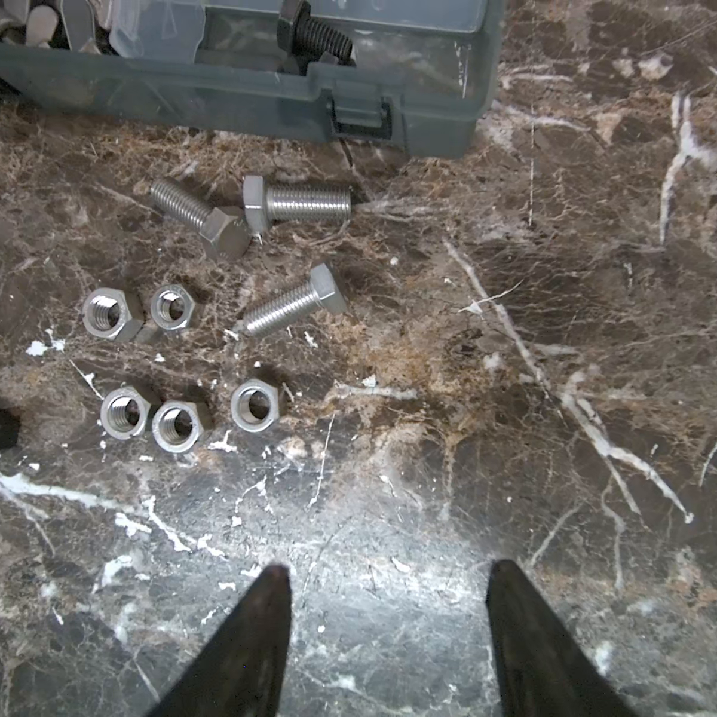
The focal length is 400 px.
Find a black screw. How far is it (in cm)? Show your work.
Location: (305, 36)
Opposite edges: (277, 24), (343, 34)
Apparent size = √((343 - 277)² + (34 - 24)²) = 67 px
True size ≈ 3.1 cm
Depth = focal length · true size / apparent size = 400 · 3.1 / 67 = 18.5 cm
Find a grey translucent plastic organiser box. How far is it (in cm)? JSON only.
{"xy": [369, 95], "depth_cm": 16.2}
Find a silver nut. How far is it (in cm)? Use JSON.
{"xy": [114, 315], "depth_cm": 21.2}
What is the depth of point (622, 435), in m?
0.197
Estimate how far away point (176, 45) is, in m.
0.192
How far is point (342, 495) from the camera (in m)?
0.203
